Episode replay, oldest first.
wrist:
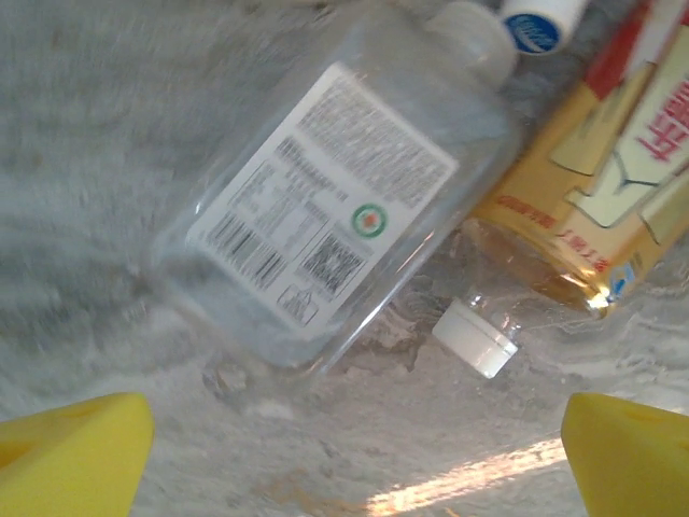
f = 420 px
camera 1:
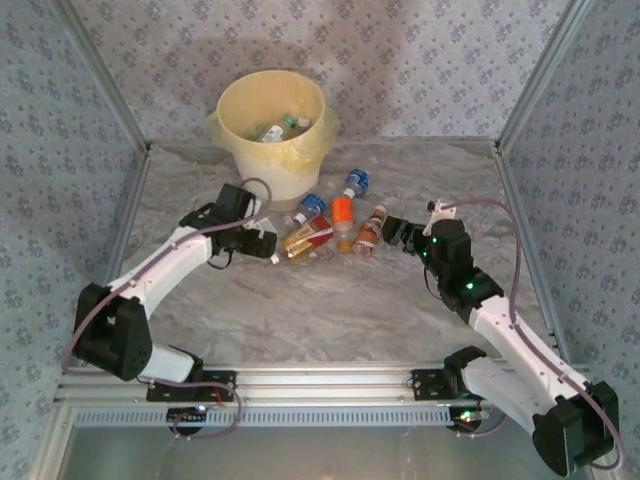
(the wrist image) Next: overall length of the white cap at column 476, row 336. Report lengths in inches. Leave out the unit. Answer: 1.1
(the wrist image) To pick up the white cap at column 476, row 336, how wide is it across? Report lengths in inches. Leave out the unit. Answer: 0.7
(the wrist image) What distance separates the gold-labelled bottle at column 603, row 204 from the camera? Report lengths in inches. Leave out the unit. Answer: 5.4
